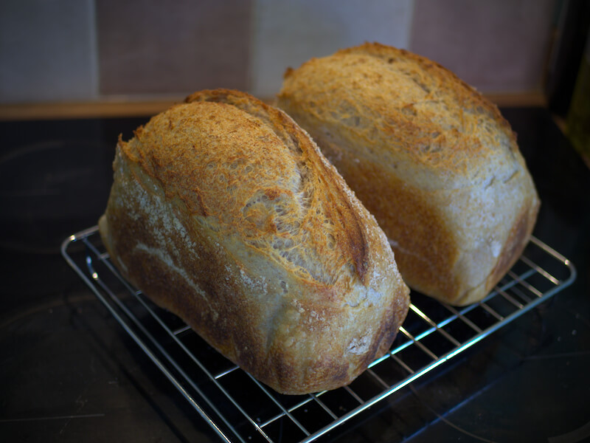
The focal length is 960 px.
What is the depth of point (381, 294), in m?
0.555
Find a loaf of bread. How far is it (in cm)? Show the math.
Position in the image: (254, 242)
Endpoints: (139, 129), (375, 357)
Apparent size = sqrt((375 - 139)^2 + (357 - 129)^2) = 328 px
Real size ≈ 19.0 cm
Distance = focal length * real size / apparent size = 960 * 19.0 / 328 = 55.6 cm
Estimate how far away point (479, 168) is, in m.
0.609
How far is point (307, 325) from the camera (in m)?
0.532
